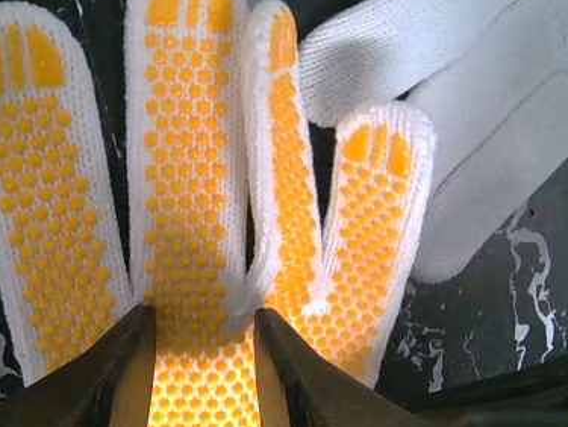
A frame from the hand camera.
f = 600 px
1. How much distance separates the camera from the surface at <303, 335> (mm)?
154 millimetres.
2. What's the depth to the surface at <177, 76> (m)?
0.133 metres.
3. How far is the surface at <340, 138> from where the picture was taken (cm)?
15.1 centimetres.
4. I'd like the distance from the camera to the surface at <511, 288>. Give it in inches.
8.5 inches.
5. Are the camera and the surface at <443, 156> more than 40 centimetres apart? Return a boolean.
False
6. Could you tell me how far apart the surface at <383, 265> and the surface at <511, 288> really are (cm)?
8.2 centimetres.
